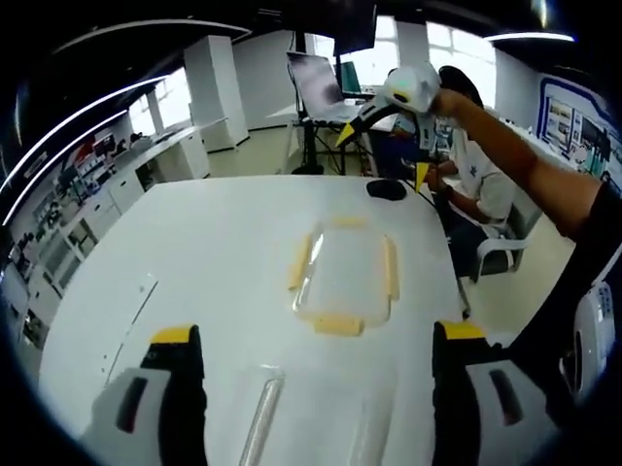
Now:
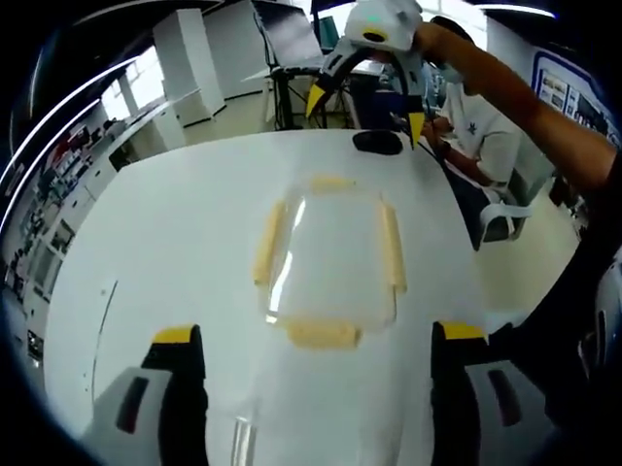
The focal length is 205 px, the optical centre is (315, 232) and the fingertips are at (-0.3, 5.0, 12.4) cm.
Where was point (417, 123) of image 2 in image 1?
[422, 171]
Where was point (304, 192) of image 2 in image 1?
[326, 227]
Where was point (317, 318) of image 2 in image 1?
[332, 314]
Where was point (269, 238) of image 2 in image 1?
[301, 259]
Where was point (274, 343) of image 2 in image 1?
[299, 331]
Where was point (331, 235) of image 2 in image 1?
[345, 260]
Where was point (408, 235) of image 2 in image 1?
[405, 263]
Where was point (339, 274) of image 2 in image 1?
[350, 286]
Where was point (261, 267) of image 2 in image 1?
[296, 279]
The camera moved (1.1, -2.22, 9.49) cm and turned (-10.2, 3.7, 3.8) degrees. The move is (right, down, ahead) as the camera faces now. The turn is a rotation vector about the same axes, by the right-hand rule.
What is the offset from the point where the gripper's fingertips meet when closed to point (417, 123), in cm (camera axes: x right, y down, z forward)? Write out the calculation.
Match in image 1: (422, 171)
Lens distortion: too large to triangulate
Depth by eye ≈ 20.0 cm
Right of the camera ≈ 12.3 cm
Down from the camera ≈ -13.1 cm
Offset = (right, down, depth) - fingertips = (12.3, -13.1, 20.0) - (-0.3, 5.0, 12.4) = (12.6, -18.1, 7.6) cm
Between the fingers? no
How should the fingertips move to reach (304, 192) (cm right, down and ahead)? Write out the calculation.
Match in image 1: (326, 227)
Lens distortion: small
Corrected for the turn = (326, 227) rotated by (10.2, -3.7, -3.8) degrees = (311, 190)
Parallax in x = 311 - 304 = 7 px, too small to triangulate
Depth by eye ≈ 30.6 cm
Right of the camera = (x - centre x) × depth / focal length = (304 - 315) × 30.6 / 205 = -1.6 cm
Down from the camera = (y - centre y) × depth / focal length = (192 - 232) × 30.6 / 205 = -6.0 cm
Offset = (right, down, depth) - fingertips = (-1.6, -6.0, 30.6) - (-0.3, 5.0, 12.4) = (-1.3, -11.0, 18.2) cm
Between the fingers? no
